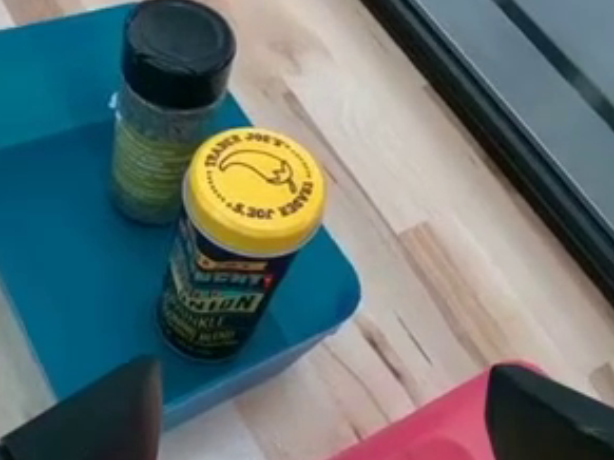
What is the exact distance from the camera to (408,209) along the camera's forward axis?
0.400 m

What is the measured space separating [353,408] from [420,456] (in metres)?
0.038

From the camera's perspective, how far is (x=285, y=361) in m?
0.285

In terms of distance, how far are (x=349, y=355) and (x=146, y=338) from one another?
0.099 metres

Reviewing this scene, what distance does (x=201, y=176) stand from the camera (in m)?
0.234

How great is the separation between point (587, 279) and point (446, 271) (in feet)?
0.298

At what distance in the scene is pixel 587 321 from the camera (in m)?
0.393

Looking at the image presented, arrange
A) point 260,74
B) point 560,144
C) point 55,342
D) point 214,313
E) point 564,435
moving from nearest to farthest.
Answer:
point 564,435
point 214,313
point 55,342
point 260,74
point 560,144

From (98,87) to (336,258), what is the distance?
16.2 cm

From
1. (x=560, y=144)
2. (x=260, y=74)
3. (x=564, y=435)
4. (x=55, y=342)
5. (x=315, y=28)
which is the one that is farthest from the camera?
(x=560, y=144)

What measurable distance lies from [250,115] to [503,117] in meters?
0.159

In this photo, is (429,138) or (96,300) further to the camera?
(429,138)

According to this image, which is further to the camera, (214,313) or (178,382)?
(178,382)

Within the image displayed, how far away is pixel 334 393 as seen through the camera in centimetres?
32.5

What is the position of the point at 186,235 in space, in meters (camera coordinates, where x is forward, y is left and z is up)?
(0.251, 0.044, -0.002)

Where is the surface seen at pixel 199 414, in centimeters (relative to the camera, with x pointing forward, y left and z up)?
(30.0, 4.8, -8.3)

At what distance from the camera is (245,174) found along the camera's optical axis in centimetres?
23.7

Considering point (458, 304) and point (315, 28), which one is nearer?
point (458, 304)

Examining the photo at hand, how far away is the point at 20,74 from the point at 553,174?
30.5 cm

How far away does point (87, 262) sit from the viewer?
324 mm

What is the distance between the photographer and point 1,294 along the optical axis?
11.93 inches

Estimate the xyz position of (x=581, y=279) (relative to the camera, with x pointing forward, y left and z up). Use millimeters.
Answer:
(408, -159, -30)

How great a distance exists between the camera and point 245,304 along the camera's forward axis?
276 millimetres
